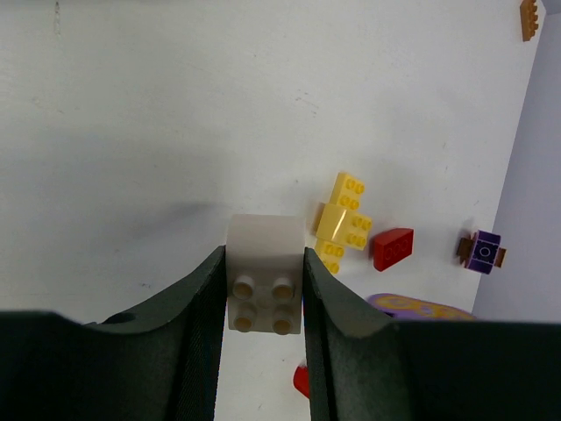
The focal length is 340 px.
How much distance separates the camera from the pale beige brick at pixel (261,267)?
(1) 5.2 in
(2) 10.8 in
(1) 5.2 in
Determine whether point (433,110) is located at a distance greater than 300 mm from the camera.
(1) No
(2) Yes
(2) Yes
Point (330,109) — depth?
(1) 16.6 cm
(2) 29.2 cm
(2) 29.2 cm
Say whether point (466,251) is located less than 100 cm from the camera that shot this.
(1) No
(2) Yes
(2) Yes
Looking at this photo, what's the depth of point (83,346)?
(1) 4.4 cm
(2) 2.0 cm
(1) 4.4 cm
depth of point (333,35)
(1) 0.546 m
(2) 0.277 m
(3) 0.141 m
(2) 0.277 m
